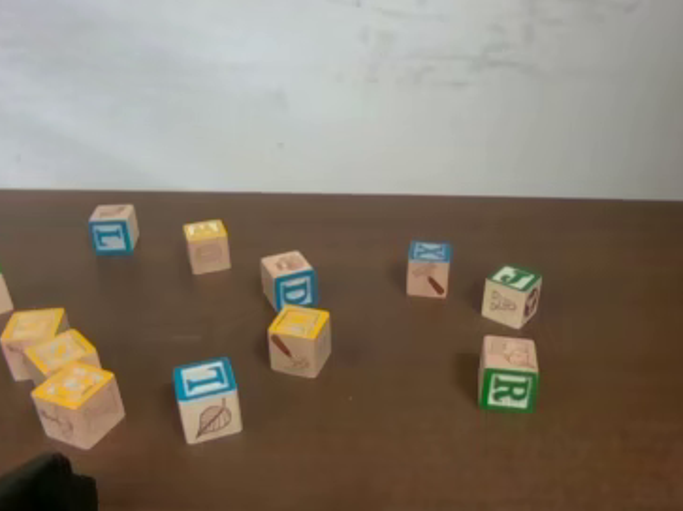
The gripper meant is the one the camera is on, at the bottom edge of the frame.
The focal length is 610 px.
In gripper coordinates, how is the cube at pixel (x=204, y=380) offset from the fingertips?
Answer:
left by 3.7 inches / down by 4.6 inches / forward by 7.8 inches
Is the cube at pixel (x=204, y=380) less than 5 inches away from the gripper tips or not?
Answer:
nope
